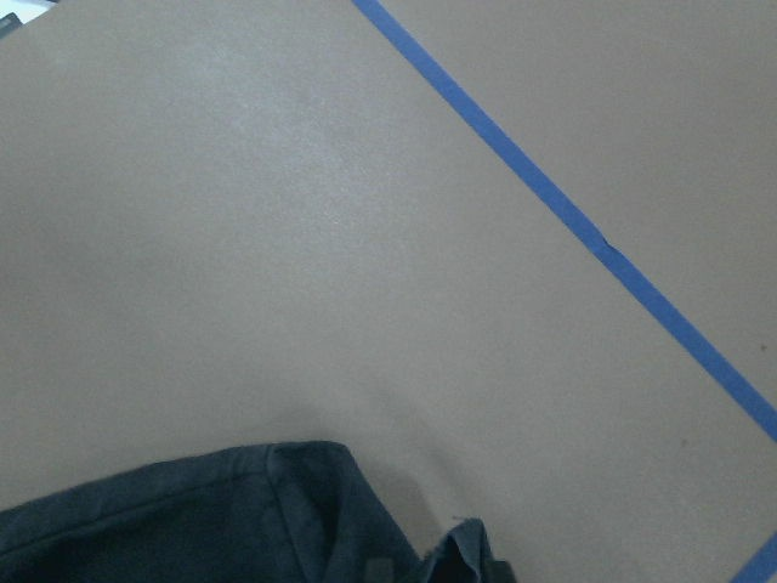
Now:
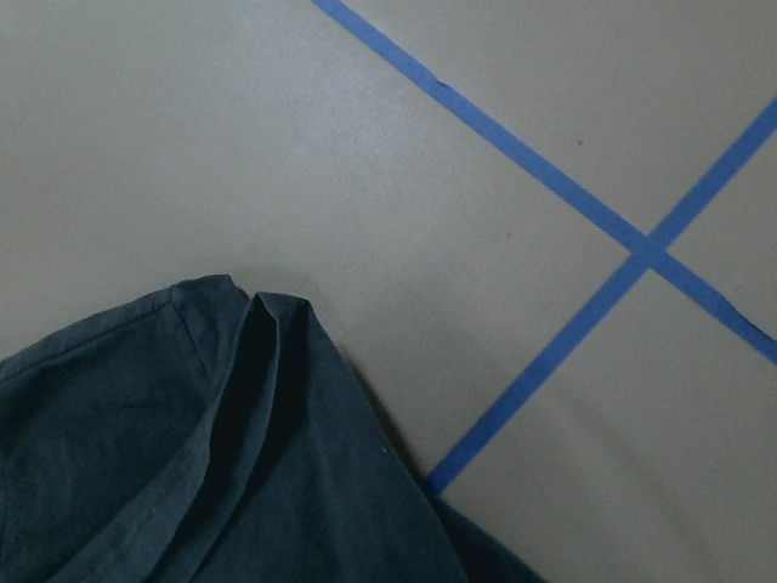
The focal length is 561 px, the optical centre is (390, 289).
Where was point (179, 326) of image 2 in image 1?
[273, 507]
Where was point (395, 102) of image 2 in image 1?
[556, 258]
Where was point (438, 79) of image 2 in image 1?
[608, 242]
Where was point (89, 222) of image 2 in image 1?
[145, 332]
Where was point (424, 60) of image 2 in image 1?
[592, 215]
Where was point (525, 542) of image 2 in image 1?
out of view
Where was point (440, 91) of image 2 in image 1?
[609, 256]
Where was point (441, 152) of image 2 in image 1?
[607, 328]
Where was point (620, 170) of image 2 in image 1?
out of view
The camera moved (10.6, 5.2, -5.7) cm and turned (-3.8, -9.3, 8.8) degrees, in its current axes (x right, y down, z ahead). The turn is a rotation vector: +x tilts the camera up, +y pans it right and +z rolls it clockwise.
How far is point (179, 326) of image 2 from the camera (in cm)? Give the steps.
Same point in image 1: (273, 507)
Lens distortion: small
Without the rotation = (273, 507) rotated by (3.8, 9.3, -8.8) degrees = (397, 470)
Disparity in x = 397 - 179 = 218 px
Pixels from centre = 397 - 390 = 7 px
Depth = (focal length * move right - pixels from centre * move ahead) / disparity = (561 * 10.6 - 7 * (-5.7)) / 218 = (5946.6 - (-39.9)) / 218 = 5986.5 / 218 = 27.5 cm
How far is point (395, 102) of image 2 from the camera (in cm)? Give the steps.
Same point in image 1: (556, 258)
Lens distortion: small
Without the rotation = (556, 258) rotated by (3.8, 9.3, -8.8) degrees = (652, 183)
Disparity in x = 652 - 395 = 257 px
Pixels from centre = 652 - 390 = 262 px
Depth = (focal length * move right - pixels from centre * move ahead) / disparity = (561 * 10.6 - 262 * (-5.7)) / 257 = (5946.6 - (-1493.4)) / 257 = 7440 / 257 = 28.9 cm
